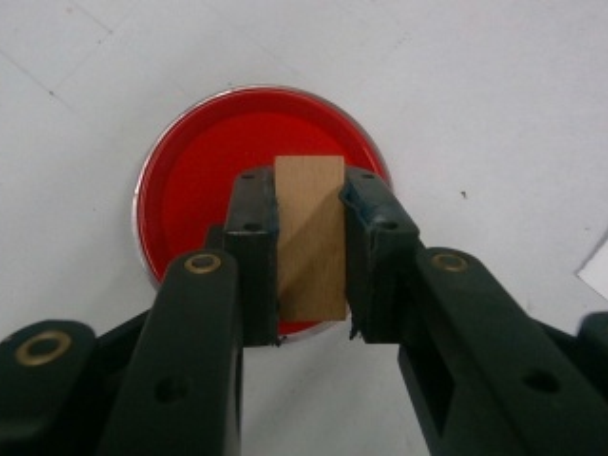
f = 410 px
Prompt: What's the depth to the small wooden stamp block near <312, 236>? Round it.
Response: It's 10 centimeters away.

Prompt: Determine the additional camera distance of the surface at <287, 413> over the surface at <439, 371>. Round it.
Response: Around 6 centimeters, I think.

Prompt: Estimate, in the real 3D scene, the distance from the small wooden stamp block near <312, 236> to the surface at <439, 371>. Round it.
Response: Around 4 centimeters.

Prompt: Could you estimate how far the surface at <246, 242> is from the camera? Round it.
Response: Depth: 8 centimeters.

